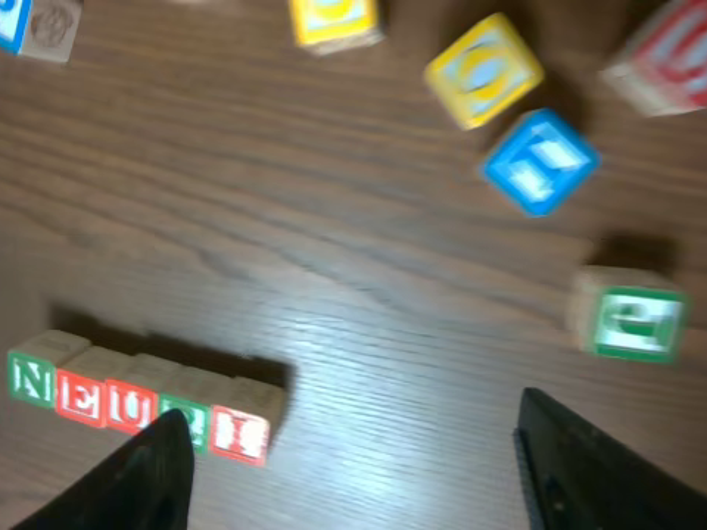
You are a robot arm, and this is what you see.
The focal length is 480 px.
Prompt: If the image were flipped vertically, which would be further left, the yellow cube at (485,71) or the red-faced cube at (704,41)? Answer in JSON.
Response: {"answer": "the yellow cube"}

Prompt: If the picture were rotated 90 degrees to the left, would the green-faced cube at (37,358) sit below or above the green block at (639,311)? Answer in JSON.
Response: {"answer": "below"}

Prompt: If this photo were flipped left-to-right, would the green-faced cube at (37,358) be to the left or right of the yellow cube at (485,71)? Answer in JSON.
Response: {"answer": "right"}

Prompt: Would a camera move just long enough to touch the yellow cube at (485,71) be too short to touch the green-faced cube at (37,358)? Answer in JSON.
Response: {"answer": "yes"}

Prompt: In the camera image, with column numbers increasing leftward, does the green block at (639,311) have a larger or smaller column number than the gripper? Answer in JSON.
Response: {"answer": "smaller"}

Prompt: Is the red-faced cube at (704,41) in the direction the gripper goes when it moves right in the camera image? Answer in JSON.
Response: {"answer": "yes"}

